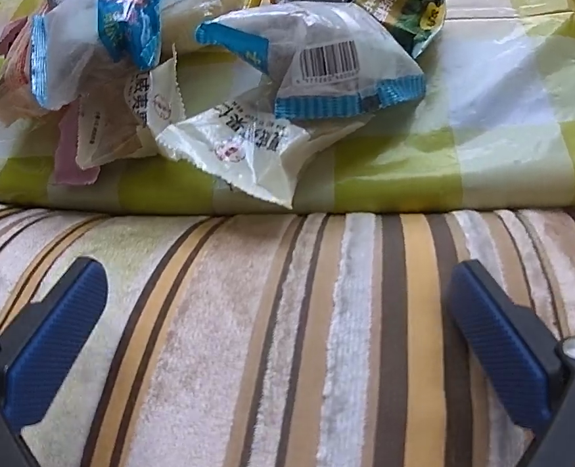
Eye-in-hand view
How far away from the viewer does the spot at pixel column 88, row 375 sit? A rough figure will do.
116 millimeters.
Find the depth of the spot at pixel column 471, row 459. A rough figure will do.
86 millimeters.
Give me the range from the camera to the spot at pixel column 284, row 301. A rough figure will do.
125 millimeters.
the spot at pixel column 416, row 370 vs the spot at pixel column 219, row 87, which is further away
The spot at pixel column 219, row 87.
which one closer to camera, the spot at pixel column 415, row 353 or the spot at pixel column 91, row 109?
The spot at pixel column 415, row 353.
